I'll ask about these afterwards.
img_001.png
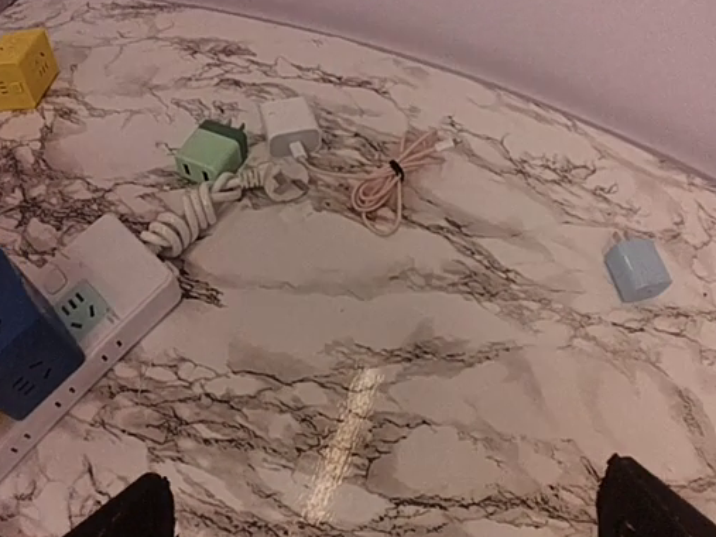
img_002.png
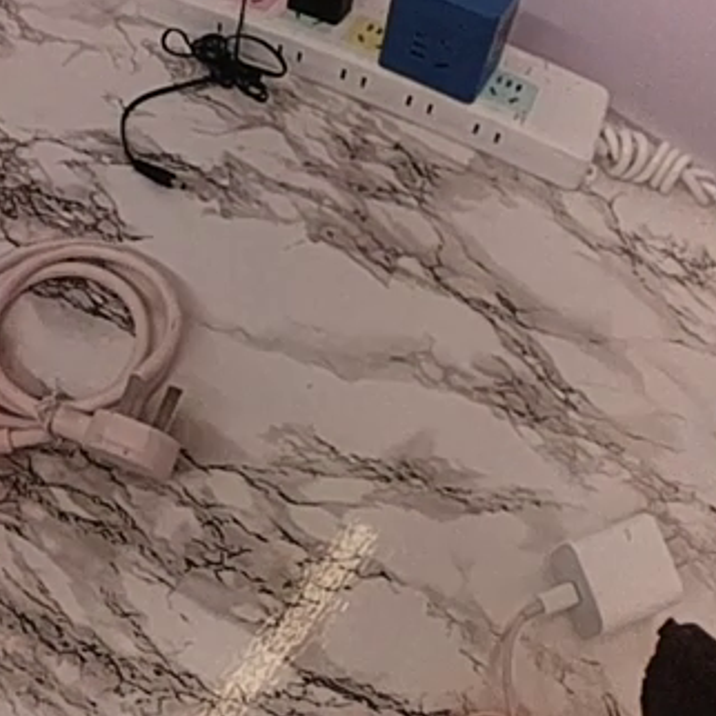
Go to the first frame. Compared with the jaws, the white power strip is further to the left in the image.
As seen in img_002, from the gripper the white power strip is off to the right.
